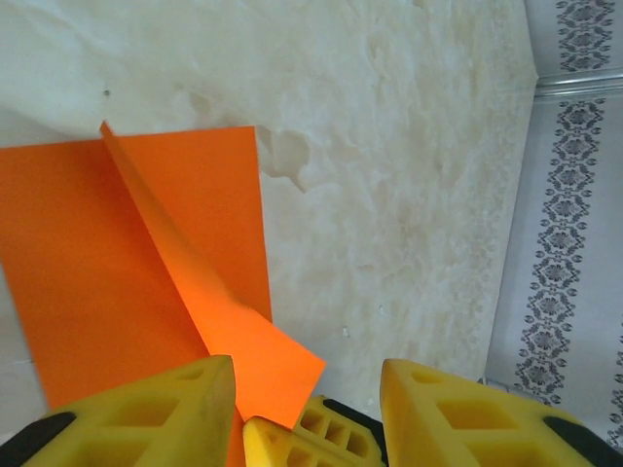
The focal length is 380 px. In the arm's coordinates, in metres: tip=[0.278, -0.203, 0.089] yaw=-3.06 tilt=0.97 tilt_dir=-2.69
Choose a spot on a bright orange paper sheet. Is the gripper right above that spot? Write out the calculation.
Bright orange paper sheet: at (132, 233)
Spot straight below the gripper: (139, 311)
Offset right in the image ≈ -0.001 m
Offset up in the image ≈ 0.029 m
Image right, in the arm's axes = (cos(yaw), sin(yaw)) = (cos(-3.06), sin(-3.06)) = (-0.997, -0.082)
Image up, in the arm's axes = (-sin(yaw), cos(yaw)) = (0.082, -0.997)
Move = offset right × image right + offset up × image up = -0.001 × (-0.997, -0.082) + 0.029 × (0.082, -0.997) = (0.003, -0.029) m
Target = tip + move = (0.278, -0.203) + (0.003, -0.029) = (0.281, -0.232) m
Distance to move = √(0.003² + (-0.029)²) = 0.029 m
Lined up (within 0.02 m)? 0.029 ≥ 0.02, so no
